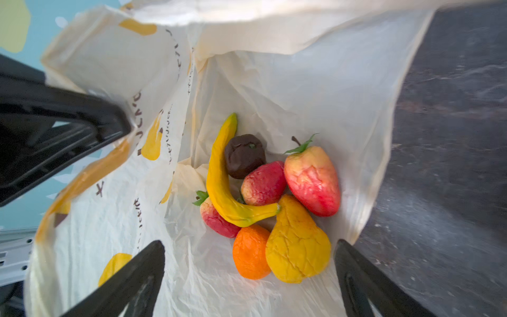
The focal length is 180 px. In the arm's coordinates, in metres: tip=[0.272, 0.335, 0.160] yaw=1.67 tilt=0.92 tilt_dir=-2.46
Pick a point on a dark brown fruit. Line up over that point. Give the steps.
Dark brown fruit: at (244, 154)
Where the gripper would land: (313, 232)
Offset right in the image ≈ -0.083 m
Offset up in the image ≈ 0.087 m
Image right, in the arm's axes = (cos(yaw), sin(yaw)) = (cos(1.67), sin(1.67)) = (-0.099, 0.995)
Image up, in the arm's axes = (-sin(yaw), cos(yaw)) = (-0.995, -0.099)
Move = offset right × image right + offset up × image up = -0.083 × (-0.099, 0.995) + 0.087 × (-0.995, -0.099) = (-0.078, -0.091) m
New position = tip + move = (0.272, 0.335) + (-0.078, -0.091) = (0.194, 0.244) m
Distance to move = √((-0.078)² + (-0.091)²) = 0.120 m
Lined up before the move (within 0.02 m)? 0.120 ≥ 0.02, so no
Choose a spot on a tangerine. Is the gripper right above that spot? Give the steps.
Tangerine: at (250, 252)
Where the gripper would land: (313, 232)
Offset right in the image ≈ -0.079 m
Offset up in the image ≈ -0.028 m
Image right, in the arm's axes = (cos(yaw), sin(yaw)) = (cos(1.67), sin(1.67)) = (-0.099, 0.995)
Image up, in the arm's axes = (-sin(yaw), cos(yaw)) = (-0.995, -0.099)
Move = offset right × image right + offset up × image up = -0.079 × (-0.099, 0.995) + (-0.028) × (-0.995, -0.099) = (0.036, -0.076) m
New position = tip + move = (0.272, 0.335) + (0.036, -0.076) = (0.308, 0.259) m
Distance to move = √(0.036² + (-0.076)²) = 0.084 m
Lined up (within 0.02 m)? 0.084 ≥ 0.02, so no
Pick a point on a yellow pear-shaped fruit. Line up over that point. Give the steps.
Yellow pear-shaped fruit: at (298, 244)
Where the gripper would land: (313, 232)
Offset right in the image ≈ -0.012 m
Offset up in the image ≈ -0.010 m
Image right, in the arm's axes = (cos(yaw), sin(yaw)) = (cos(1.67), sin(1.67)) = (-0.099, 0.995)
Image up, in the arm's axes = (-sin(yaw), cos(yaw)) = (-0.995, -0.099)
Move = offset right × image right + offset up × image up = -0.012 × (-0.099, 0.995) + (-0.010) × (-0.995, -0.099) = (0.011, -0.011) m
New position = tip + move = (0.272, 0.335) + (0.011, -0.011) = (0.283, 0.324) m
Distance to move = √(0.011² + (-0.011)²) = 0.016 m
Lined up before the move (within 0.02 m)? 0.016 < 0.02, so yes
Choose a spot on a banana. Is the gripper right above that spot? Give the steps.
Banana: at (219, 186)
Where the gripper would land: (313, 232)
Offset right in the image ≈ -0.117 m
Offset up in the image ≈ 0.047 m
Image right, in the arm's axes = (cos(yaw), sin(yaw)) = (cos(1.67), sin(1.67)) = (-0.099, 0.995)
Image up, in the arm's axes = (-sin(yaw), cos(yaw)) = (-0.995, -0.099)
Move = offset right × image right + offset up × image up = -0.117 × (-0.099, 0.995) + 0.047 × (-0.995, -0.099) = (-0.035, -0.121) m
New position = tip + move = (0.272, 0.335) + (-0.035, -0.121) = (0.237, 0.214) m
Distance to move = √((-0.035)² + (-0.121)²) = 0.126 m
Lined up (within 0.02 m)? 0.126 ≥ 0.02, so no
